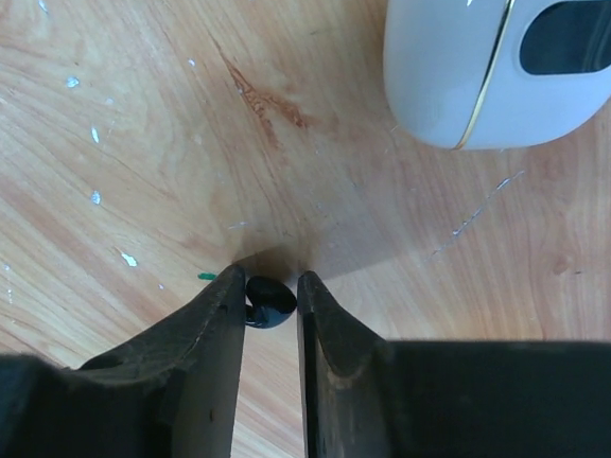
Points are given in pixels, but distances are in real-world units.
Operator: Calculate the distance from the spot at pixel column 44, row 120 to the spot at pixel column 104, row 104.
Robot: 1.6 centimetres
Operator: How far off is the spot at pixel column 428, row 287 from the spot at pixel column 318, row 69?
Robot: 9.1 centimetres
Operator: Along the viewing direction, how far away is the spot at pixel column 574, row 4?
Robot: 7.0 centimetres
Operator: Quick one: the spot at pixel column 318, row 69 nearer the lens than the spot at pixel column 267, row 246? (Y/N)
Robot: Y
